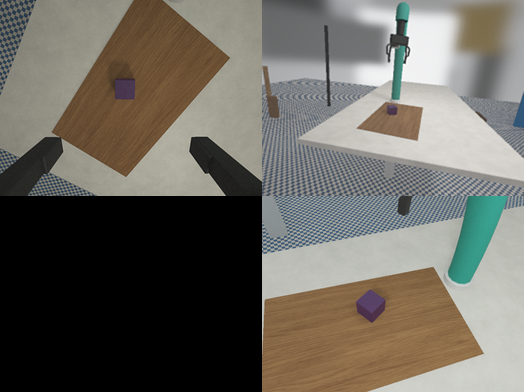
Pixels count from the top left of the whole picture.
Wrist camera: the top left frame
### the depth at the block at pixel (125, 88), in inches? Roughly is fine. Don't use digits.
fourteen inches

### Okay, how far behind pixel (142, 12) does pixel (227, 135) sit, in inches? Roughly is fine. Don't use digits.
three inches

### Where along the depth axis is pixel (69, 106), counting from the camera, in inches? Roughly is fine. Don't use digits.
sixteen inches

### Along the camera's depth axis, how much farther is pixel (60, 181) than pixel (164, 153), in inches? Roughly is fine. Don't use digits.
thirty-six inches

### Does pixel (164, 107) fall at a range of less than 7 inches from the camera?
nope

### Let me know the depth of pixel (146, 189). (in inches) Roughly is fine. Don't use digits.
nineteen inches

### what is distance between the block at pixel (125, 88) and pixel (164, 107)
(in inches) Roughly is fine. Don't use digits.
six inches

